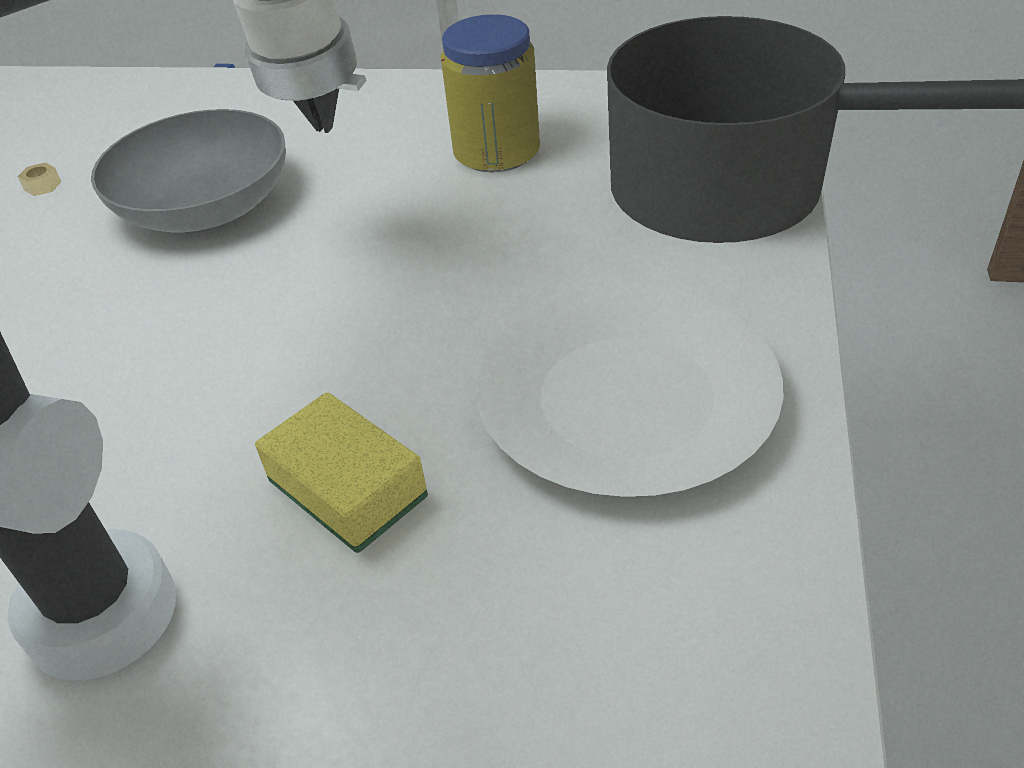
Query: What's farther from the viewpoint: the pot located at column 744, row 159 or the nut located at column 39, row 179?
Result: The nut
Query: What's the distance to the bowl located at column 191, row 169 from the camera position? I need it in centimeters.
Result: About 97.6 cm
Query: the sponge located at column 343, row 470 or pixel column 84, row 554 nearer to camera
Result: Pixel column 84, row 554
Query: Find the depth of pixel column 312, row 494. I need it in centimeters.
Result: About 62.1 cm
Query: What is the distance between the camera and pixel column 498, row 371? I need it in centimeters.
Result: About 71.7 cm
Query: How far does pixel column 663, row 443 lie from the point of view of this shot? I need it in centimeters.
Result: About 67.1 cm
